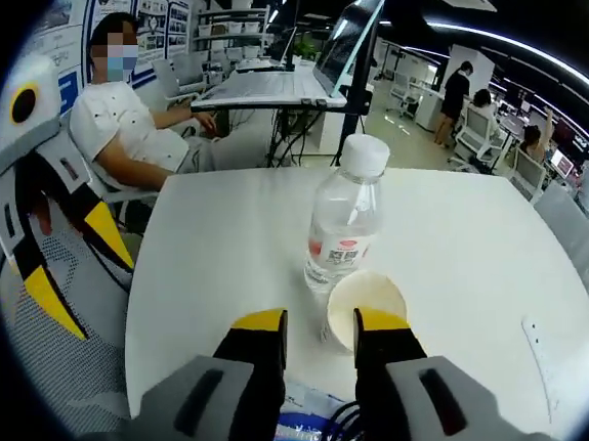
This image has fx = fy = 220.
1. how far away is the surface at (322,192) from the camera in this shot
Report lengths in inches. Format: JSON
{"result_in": 6.8}
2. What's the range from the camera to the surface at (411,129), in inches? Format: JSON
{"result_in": 118.9}
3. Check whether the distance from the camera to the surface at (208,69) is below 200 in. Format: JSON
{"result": true}
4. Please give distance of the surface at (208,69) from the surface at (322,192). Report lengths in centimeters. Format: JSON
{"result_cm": 444.5}
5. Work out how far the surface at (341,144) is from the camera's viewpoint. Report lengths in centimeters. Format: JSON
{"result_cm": 53.2}
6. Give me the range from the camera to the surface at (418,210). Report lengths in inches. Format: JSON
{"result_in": 14.3}
